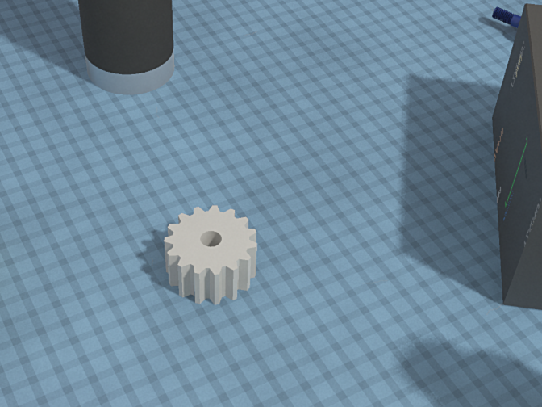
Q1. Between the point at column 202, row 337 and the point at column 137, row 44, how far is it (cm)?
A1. 18.3

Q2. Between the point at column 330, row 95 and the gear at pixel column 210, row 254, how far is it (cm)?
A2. 16.2

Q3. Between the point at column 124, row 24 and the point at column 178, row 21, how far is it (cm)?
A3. 9.4

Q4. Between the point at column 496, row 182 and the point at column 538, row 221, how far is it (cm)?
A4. 10.2

